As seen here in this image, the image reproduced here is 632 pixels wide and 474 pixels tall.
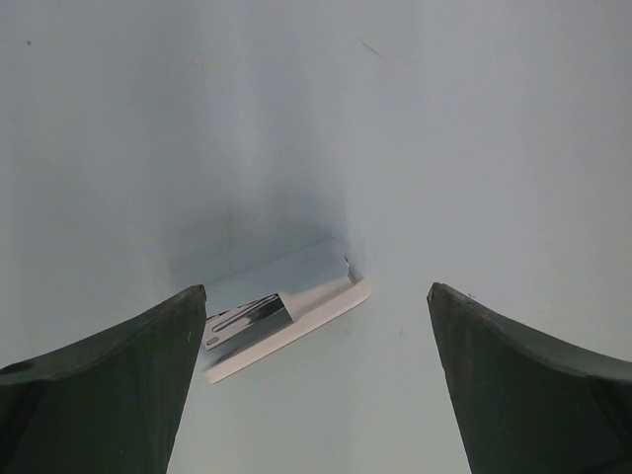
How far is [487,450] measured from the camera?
3.86 inches

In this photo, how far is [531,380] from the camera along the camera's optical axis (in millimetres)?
79

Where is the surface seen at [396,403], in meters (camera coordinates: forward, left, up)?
(0.227, -0.044, -0.095)

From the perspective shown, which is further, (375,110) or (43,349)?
(43,349)

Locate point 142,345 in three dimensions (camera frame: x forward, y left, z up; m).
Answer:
(0.096, 0.045, -0.026)

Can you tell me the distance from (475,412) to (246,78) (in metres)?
0.201

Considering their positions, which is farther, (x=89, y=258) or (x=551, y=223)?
(x=89, y=258)

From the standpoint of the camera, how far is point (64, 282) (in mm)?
239

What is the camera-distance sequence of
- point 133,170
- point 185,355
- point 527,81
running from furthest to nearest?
point 133,170 → point 527,81 → point 185,355

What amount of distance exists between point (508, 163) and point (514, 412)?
0.531 ft

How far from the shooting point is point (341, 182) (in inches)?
8.67

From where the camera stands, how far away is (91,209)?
234mm

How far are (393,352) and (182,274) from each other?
0.134 meters

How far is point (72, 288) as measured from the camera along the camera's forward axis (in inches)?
9.39

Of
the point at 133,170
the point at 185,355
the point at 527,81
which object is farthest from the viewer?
the point at 133,170

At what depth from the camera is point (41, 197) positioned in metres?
0.235

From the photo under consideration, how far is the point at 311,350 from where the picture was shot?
22.9 cm

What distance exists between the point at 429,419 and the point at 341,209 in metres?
0.134

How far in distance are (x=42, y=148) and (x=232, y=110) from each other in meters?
0.122

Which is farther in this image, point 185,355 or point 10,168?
point 10,168

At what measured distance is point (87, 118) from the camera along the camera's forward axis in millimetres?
230

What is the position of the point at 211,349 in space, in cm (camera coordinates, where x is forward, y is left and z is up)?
(22.9, 6.6, -6.3)

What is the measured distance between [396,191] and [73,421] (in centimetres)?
18.3
